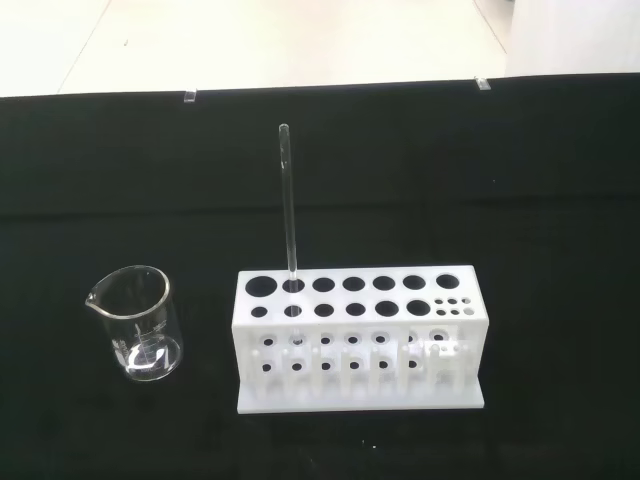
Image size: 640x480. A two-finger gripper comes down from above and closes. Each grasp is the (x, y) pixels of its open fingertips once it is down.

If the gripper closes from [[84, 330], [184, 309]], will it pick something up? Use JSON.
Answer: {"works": true}

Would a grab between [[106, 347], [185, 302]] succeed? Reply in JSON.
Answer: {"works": true}

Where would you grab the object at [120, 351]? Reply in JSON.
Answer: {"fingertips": [[85, 330], [182, 298]]}

